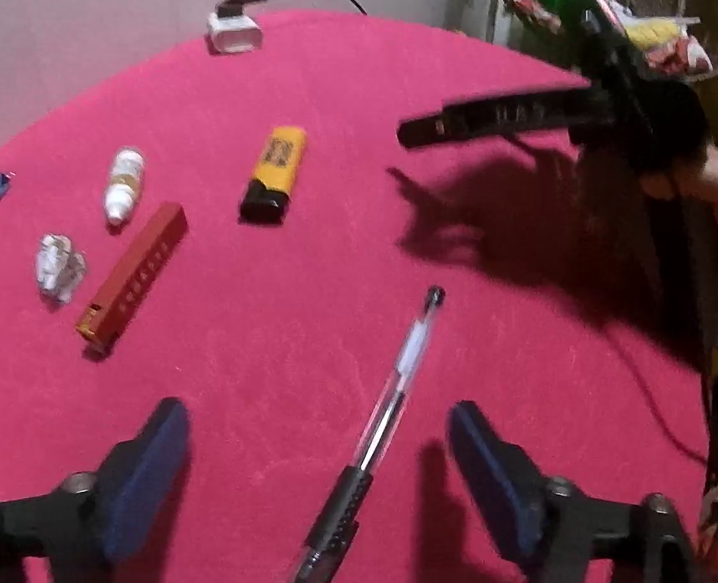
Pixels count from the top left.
### Between the crumpled foil scrap and point [609, 53], which is further from where the shot was taken?
the crumpled foil scrap

### Find a black grip and give the pixel.
[341, 508]

